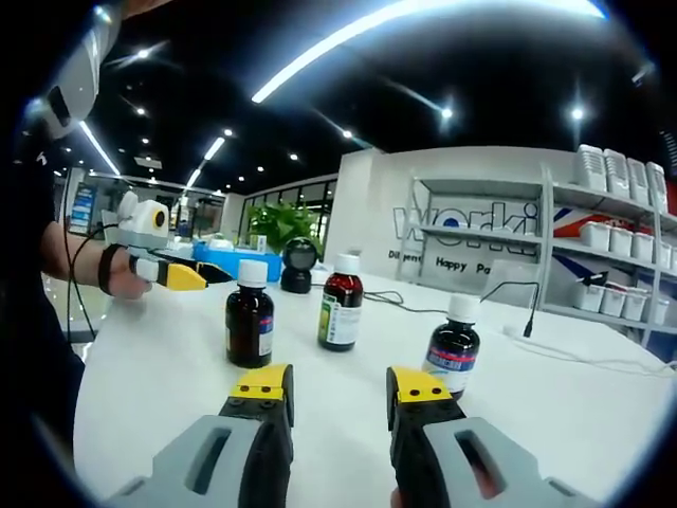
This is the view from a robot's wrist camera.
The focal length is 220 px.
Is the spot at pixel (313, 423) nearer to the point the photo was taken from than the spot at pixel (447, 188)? yes
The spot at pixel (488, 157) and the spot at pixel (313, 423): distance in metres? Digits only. 3.11
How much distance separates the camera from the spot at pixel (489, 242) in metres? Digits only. 2.21
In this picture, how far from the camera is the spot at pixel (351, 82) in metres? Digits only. 1.99
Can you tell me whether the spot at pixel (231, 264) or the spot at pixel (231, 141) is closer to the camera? spot at pixel (231, 264)
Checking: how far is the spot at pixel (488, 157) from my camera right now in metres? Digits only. 2.21
